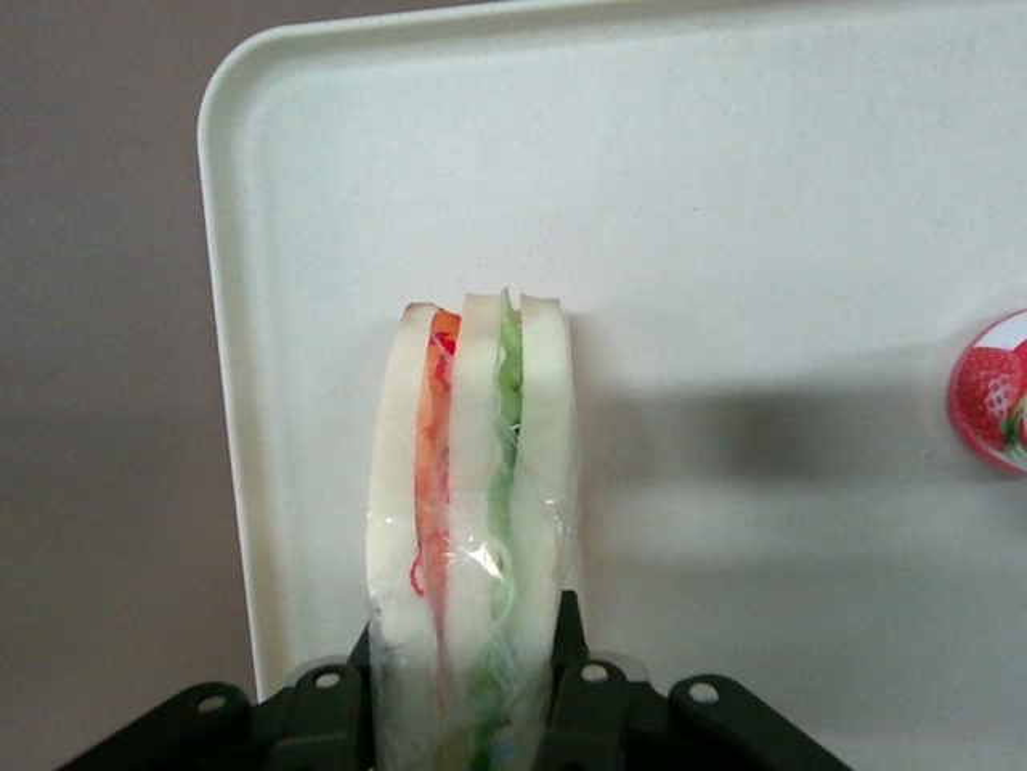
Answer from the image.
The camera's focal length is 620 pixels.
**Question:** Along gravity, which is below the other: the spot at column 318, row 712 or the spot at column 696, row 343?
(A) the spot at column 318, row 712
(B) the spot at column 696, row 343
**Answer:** (B)

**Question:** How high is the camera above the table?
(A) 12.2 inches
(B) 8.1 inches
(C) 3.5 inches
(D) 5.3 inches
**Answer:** (B)

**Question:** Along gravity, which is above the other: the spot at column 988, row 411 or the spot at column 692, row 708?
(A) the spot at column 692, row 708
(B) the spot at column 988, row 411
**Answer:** (A)

